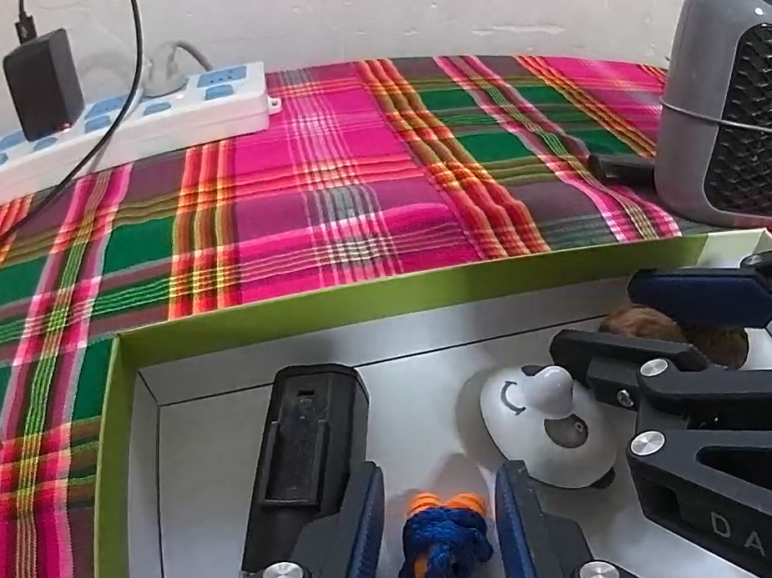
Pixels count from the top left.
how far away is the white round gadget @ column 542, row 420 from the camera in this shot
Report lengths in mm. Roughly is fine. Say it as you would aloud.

One hundred thirty-five millimetres

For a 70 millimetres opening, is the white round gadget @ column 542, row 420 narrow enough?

Yes

